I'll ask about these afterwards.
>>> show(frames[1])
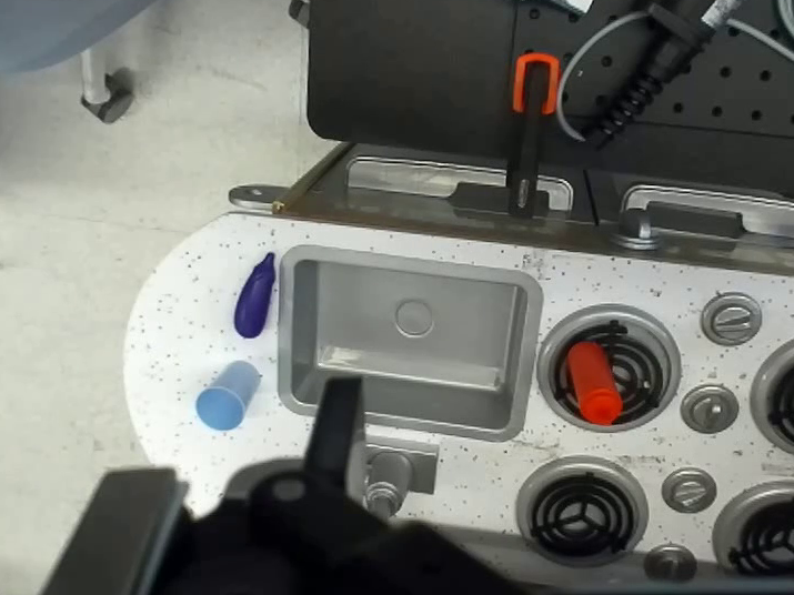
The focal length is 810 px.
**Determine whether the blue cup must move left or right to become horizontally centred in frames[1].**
Right.

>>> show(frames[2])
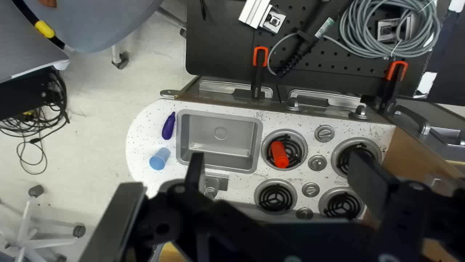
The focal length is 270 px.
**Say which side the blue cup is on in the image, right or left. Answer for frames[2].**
Left.

